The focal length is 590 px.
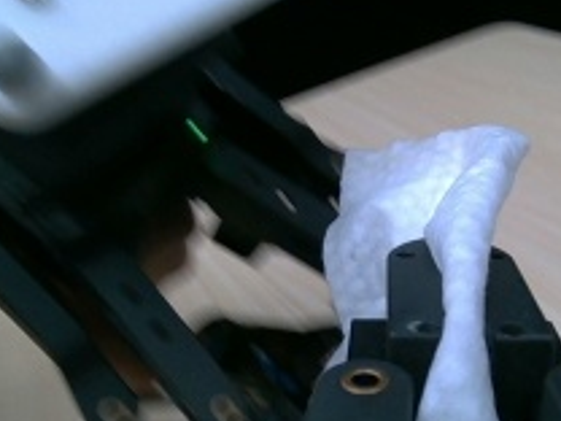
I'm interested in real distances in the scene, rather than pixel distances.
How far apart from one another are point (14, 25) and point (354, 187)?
0.076 meters

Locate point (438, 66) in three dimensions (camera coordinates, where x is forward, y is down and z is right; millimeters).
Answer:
(529, -133, 145)

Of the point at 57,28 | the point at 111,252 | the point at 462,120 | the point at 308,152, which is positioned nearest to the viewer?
the point at 57,28

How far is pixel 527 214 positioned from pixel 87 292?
25.7 centimetres

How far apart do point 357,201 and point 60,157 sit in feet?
0.205

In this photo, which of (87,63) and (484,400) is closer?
(484,400)

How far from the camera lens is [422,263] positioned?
9.4 centimetres

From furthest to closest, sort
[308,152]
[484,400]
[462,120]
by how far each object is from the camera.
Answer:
[462,120]
[308,152]
[484,400]

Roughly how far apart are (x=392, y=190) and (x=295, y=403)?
5.5 cm

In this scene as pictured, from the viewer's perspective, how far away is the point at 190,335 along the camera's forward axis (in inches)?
5.15

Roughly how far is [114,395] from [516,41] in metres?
0.530

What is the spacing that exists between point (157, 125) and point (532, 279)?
0.207 metres

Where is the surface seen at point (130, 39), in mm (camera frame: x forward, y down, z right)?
(94, -25, -22)

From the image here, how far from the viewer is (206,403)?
0.127m

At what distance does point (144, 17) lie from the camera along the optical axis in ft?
0.313

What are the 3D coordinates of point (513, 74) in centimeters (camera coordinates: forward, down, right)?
(47.9, -11.7, 19.8)

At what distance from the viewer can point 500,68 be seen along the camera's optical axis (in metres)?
0.496

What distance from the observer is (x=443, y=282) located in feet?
0.285

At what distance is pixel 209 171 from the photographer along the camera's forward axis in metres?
0.147

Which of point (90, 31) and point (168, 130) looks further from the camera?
point (168, 130)

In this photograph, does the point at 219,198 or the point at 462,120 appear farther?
the point at 462,120

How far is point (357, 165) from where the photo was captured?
0.151 m

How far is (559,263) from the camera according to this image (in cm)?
27.6
